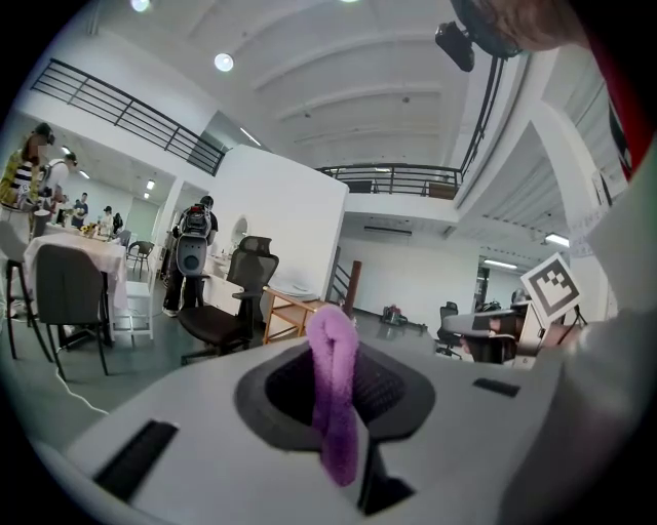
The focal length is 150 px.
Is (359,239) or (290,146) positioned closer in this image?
(359,239)

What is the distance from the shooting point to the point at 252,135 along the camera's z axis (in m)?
3.726

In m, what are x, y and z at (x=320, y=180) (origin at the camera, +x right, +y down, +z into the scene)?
(-0.102, -1.039, 1.784)

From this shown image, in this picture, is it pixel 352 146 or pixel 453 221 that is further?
pixel 352 146

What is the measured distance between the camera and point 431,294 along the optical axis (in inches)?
130.29

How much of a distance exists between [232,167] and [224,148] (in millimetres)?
3333

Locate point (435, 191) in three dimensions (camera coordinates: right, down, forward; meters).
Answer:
(2.154, -1.473, 2.577)

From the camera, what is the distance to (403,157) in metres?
4.787

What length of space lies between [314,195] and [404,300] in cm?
323.9

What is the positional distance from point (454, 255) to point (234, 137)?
25.654ft

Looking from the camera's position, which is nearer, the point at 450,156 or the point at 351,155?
the point at 450,156

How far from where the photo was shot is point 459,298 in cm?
302.2

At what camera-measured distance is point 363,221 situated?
4.048 m

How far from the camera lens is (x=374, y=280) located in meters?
3.929

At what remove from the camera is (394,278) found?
12.211 feet

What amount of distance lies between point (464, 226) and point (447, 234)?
33.89 inches

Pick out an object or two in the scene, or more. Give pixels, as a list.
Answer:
- cloth (332, 430)
- cart (292, 303)

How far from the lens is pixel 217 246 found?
8.163ft
